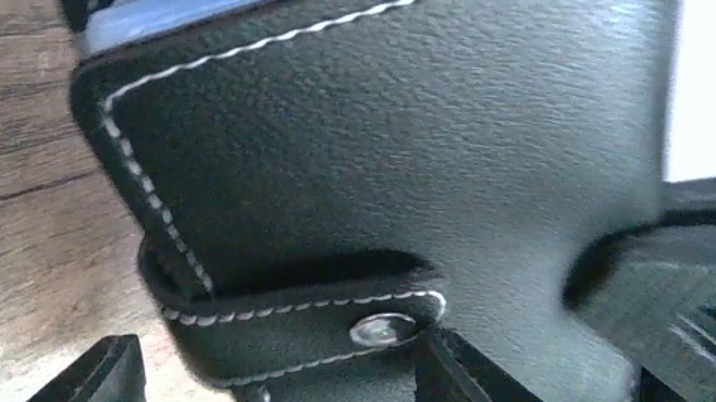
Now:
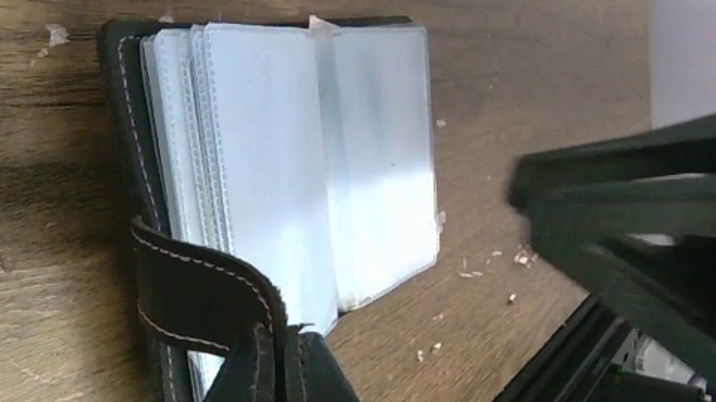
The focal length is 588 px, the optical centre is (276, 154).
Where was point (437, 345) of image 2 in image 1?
out of view
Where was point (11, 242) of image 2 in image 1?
out of view
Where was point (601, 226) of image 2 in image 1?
moved
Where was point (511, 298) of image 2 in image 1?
hidden
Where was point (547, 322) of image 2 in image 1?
hidden
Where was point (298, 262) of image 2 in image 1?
out of view
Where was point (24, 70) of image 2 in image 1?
out of view
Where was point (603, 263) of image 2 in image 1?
moved
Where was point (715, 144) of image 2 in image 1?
moved
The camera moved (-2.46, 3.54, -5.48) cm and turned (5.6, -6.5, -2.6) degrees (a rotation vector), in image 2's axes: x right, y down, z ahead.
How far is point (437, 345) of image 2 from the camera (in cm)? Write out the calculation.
Same point in image 1: out of view, so can't triangulate
Depth ≈ 27.1 cm
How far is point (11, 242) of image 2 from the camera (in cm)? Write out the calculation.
Same point in image 1: out of view, so can't triangulate
Depth ≈ 12.9 cm
